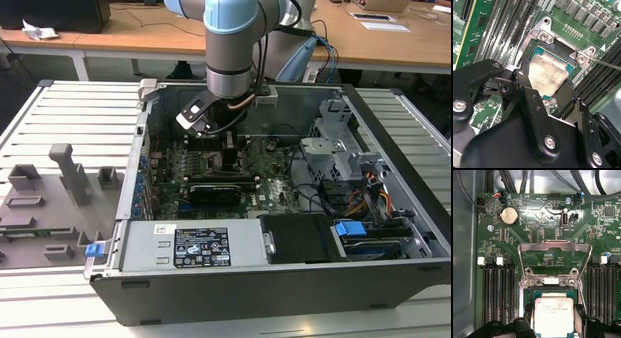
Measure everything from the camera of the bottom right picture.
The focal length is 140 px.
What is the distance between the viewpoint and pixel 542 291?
156mm

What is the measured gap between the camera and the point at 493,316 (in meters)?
0.166

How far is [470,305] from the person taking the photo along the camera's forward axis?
16.1 centimetres

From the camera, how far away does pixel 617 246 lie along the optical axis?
165 mm

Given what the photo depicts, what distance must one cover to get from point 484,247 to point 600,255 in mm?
143

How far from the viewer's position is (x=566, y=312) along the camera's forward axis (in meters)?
0.150

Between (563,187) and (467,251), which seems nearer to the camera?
(467,251)

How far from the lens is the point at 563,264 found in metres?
0.167

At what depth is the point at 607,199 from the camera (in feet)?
0.526

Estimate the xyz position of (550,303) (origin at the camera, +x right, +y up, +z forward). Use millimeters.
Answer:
(15, -54, 152)

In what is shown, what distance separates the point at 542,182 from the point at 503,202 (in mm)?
62

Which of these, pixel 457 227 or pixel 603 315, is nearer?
pixel 457 227

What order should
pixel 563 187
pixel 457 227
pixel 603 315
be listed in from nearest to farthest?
pixel 457 227
pixel 603 315
pixel 563 187

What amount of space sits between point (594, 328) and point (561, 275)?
0.251 feet

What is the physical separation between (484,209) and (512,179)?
0.061 meters

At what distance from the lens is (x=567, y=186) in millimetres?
185

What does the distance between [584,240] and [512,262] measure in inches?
3.56

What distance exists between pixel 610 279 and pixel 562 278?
58 millimetres

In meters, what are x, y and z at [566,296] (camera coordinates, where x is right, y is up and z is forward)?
(0.033, -0.048, 0.153)

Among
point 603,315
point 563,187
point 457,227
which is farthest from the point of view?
point 563,187

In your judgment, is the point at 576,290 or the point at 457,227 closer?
the point at 457,227

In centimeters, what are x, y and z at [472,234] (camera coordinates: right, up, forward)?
(-7.6, 2.3, 16.7)

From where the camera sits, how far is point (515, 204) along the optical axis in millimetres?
173
